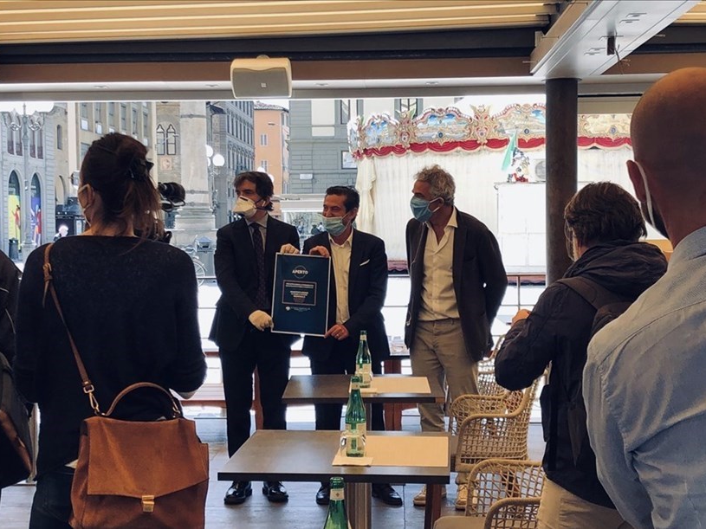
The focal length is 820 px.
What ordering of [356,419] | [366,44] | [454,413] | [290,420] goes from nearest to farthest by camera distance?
[356,419] → [454,413] → [366,44] → [290,420]

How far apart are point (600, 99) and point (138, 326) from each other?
4.67 m

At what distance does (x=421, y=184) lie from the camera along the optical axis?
4441 millimetres

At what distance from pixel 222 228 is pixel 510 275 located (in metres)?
6.18

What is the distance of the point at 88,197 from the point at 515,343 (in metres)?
1.21

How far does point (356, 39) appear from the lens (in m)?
5.49

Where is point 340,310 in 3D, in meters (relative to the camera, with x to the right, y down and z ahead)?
(-0.07, 0.25, 4.50)

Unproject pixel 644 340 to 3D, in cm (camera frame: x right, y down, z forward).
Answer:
(36, 9, 100)

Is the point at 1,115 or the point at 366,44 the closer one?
the point at 366,44

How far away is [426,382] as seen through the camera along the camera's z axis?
12.1 feet

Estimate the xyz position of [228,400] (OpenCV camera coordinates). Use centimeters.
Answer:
(-70, 76, 458)

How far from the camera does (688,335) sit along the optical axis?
0.97 metres

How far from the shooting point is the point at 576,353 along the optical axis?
7.12 feet

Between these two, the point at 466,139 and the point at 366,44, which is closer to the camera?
the point at 366,44

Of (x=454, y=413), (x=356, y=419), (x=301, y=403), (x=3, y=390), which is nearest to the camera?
(x=3, y=390)

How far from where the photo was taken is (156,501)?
78.5 inches

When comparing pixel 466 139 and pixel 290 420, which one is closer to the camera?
pixel 290 420

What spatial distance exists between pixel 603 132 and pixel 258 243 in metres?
5.71

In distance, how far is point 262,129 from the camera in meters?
7.34

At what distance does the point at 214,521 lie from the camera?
431 cm

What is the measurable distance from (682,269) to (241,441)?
12.6ft

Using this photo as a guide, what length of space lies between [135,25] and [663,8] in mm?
3241

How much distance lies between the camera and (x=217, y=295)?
4.91 metres
